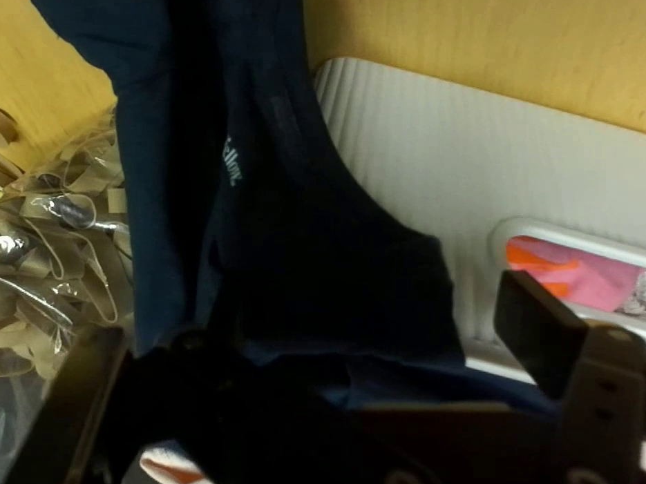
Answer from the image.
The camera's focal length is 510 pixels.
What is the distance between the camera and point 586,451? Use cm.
8
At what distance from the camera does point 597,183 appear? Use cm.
22
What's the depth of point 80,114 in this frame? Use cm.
32
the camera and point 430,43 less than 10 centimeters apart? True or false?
False.
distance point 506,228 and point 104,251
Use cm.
19
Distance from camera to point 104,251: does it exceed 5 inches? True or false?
True.
